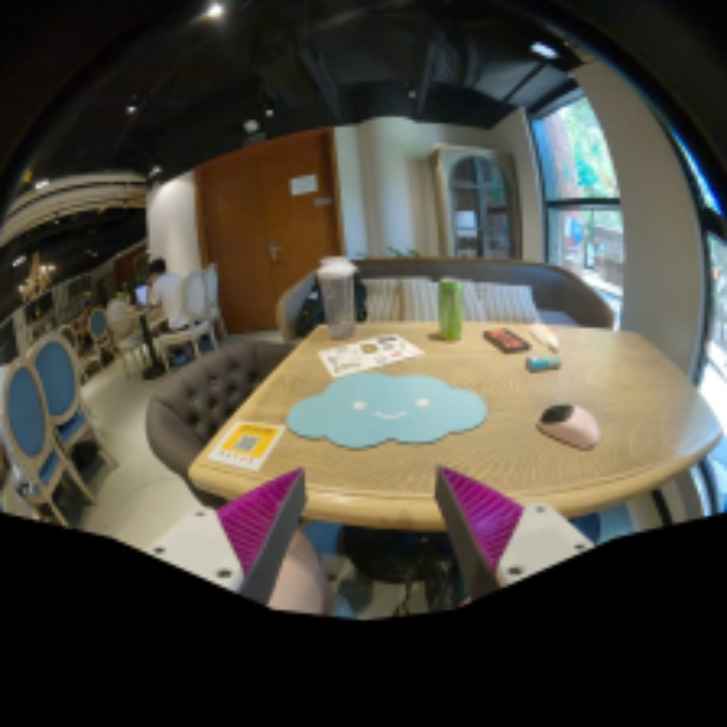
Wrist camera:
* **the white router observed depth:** No white router in this image
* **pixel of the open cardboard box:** Not in the image
